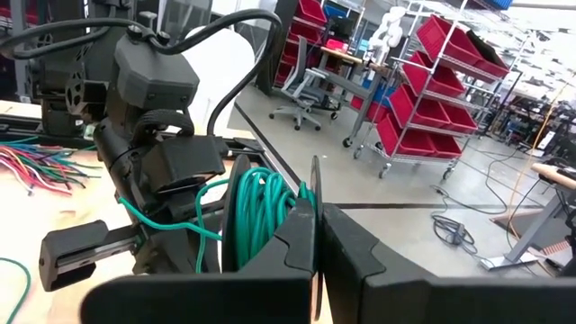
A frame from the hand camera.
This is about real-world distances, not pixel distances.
<question>Based on this photo, what's the distance between the spot at pixel (301, 124) and the spot at pixel (408, 218)? Roughly is fine.</question>
<answer>1.9m</answer>
<question>Say the depth of the spot at pixel (408, 218). Roughly is fine.</question>
<answer>2.4m</answer>
<question>the depth at the spot at pixel (368, 223)? Roughly is fine.</question>
<answer>2.1m</answer>
